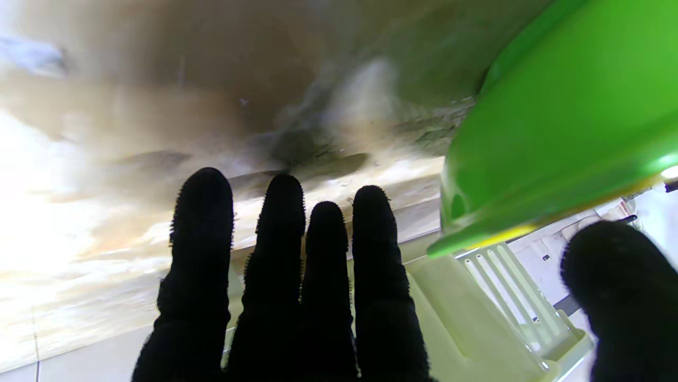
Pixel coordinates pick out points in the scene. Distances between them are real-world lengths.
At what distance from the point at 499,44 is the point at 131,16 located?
111 mm

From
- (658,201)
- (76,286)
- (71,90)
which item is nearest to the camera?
(71,90)

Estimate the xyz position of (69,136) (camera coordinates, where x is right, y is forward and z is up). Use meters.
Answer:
(-0.066, 0.073, 0.014)

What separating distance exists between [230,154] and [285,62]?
43mm

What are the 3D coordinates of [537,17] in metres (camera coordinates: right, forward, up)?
(0.070, 0.094, 0.057)

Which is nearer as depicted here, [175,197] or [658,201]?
[175,197]

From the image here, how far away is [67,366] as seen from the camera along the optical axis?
0.405 meters

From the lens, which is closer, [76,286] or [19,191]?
[19,191]

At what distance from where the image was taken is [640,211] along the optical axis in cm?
179.4

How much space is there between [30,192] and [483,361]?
0.239m

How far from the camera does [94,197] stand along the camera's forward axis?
10.0 centimetres

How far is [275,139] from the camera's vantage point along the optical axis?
107mm

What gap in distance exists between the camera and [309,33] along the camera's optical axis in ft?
0.232

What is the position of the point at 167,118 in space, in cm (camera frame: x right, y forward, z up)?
(-4.4, 7.9, 2.0)

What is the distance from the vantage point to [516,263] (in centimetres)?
33.3

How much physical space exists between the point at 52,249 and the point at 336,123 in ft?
0.429

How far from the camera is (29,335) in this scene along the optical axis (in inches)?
9.43

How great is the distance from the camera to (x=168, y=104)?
2.95 inches

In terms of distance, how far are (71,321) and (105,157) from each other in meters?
0.261

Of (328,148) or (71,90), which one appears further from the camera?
(328,148)

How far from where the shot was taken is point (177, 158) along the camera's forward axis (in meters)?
0.097

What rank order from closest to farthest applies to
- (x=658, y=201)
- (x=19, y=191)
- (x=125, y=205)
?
1. (x=19, y=191)
2. (x=125, y=205)
3. (x=658, y=201)

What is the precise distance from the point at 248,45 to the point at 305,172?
0.255 feet
